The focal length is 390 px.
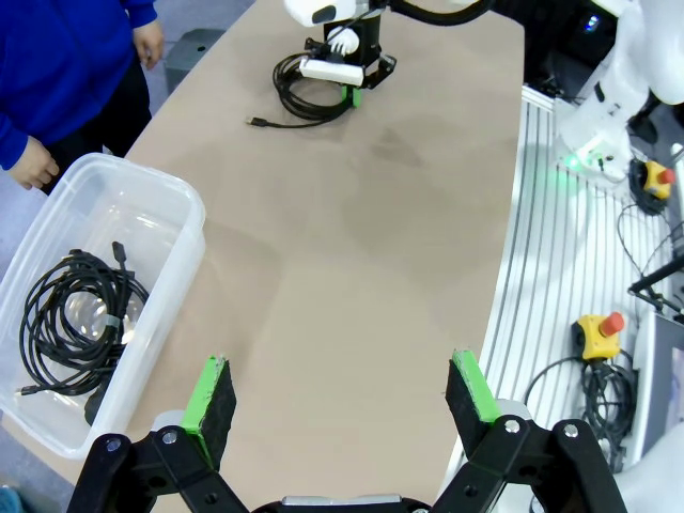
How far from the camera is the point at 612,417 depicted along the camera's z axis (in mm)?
587

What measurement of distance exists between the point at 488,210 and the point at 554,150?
0.413m

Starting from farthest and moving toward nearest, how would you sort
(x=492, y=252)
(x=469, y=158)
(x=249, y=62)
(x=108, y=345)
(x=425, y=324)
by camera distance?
(x=249, y=62)
(x=469, y=158)
(x=492, y=252)
(x=425, y=324)
(x=108, y=345)

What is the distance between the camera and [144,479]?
87mm

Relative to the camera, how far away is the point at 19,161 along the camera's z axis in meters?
0.532

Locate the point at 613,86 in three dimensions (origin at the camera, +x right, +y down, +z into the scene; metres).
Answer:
(0.572, -0.373, 0.607)

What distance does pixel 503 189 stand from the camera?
1.881ft

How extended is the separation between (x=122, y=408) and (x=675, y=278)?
3.862 feet

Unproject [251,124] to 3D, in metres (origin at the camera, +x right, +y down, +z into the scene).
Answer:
(-0.141, -0.220, 0.575)

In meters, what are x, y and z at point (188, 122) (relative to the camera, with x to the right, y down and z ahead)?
(-0.248, -0.231, 0.570)

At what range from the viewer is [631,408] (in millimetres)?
578

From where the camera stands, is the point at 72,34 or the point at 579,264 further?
the point at 579,264

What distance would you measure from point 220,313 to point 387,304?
21.1 cm

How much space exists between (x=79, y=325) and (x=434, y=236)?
50.3 cm

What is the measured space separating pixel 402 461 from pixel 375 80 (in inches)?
20.41

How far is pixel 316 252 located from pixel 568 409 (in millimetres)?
541

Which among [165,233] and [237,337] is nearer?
[237,337]

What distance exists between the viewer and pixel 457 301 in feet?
1.641

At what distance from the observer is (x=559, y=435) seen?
87 mm

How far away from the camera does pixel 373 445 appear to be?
16.79 inches

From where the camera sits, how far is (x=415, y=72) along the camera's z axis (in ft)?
2.138

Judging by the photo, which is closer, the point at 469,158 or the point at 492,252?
the point at 492,252

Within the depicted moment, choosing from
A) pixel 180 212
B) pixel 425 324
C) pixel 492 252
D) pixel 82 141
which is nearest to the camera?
pixel 180 212
